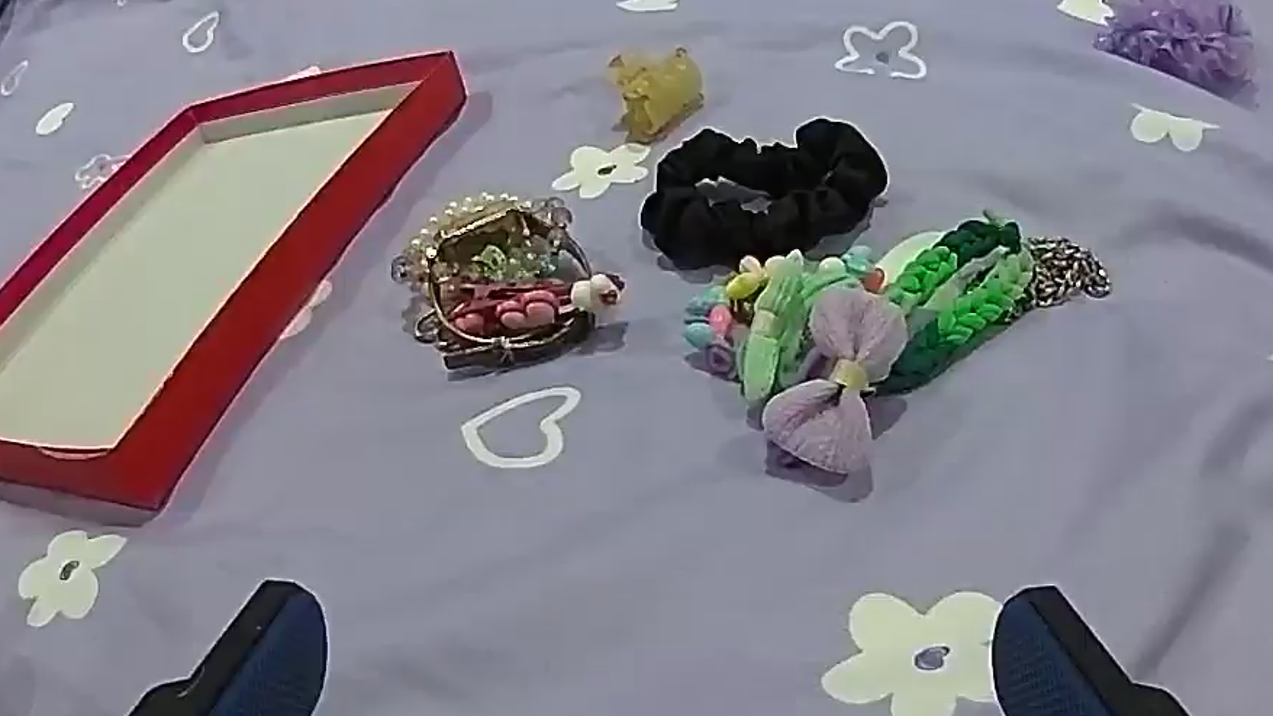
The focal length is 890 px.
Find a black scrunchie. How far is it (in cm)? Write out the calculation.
Pixel: (822, 183)
Edges: (644, 205), (886, 182)
Span in the image = sqrt((886 - 644)^2 + (205 - 182)^2) = 243 px
Real span ≈ 8.9 cm
Distance from the camera = focal length * real span / span in the image = 890 * 8.9 / 243 = 32.6 cm
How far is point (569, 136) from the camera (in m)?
0.399
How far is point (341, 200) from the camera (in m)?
0.365
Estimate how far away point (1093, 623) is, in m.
0.177
